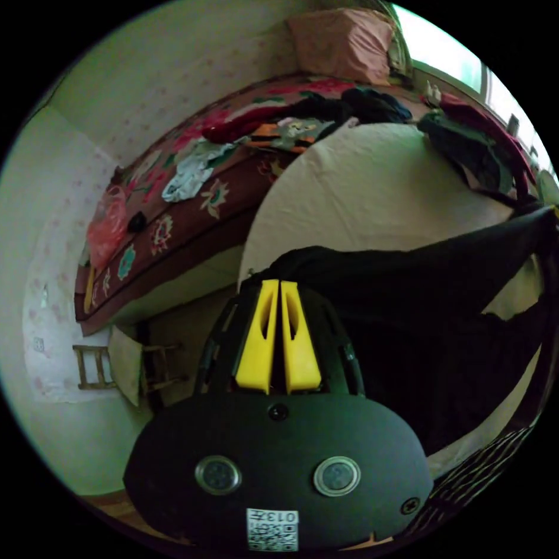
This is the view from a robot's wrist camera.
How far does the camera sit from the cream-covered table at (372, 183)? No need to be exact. 11 in
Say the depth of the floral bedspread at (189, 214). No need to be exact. 20 in
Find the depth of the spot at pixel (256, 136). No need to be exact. 18 in
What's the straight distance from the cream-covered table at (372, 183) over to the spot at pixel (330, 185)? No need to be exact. 4 in
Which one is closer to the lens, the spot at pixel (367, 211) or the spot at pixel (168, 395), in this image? the spot at pixel (367, 211)
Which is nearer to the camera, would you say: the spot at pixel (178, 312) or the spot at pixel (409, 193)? the spot at pixel (409, 193)
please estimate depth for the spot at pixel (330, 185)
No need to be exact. 12 in
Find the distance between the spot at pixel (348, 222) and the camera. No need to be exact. 11 in
